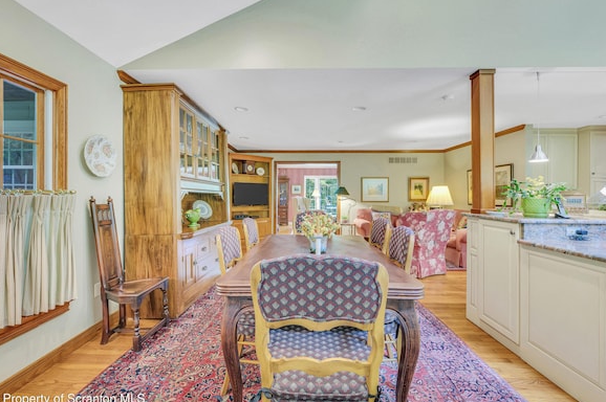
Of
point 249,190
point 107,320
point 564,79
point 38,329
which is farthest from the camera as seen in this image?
point 249,190

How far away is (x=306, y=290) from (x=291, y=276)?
0.09 m

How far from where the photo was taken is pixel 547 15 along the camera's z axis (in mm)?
2601

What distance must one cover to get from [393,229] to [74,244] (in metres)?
2.67

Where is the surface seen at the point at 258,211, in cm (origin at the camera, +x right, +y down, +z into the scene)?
(-114, 27, 675)

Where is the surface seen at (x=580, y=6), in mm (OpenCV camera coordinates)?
(2638, -1856, 2590)

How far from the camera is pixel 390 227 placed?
2468 mm

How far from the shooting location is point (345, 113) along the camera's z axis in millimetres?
4074

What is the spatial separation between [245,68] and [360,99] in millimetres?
1567

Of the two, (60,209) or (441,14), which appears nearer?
(60,209)

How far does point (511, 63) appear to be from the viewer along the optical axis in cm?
264

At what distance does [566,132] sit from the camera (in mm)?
5285

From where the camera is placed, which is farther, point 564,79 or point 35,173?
point 564,79

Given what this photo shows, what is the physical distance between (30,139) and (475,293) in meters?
4.08

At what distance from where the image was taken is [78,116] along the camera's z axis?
7.31ft

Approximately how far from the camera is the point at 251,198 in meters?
6.51

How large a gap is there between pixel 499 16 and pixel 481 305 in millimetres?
2796

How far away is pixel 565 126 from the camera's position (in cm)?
513

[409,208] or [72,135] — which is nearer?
[72,135]

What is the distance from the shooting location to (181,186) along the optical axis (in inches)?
124

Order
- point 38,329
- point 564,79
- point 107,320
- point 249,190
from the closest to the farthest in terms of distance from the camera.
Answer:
1. point 38,329
2. point 107,320
3. point 564,79
4. point 249,190

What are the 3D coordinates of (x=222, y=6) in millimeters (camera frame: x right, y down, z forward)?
(-745, -1797, 2425)

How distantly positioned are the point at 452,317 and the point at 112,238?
3.51 meters
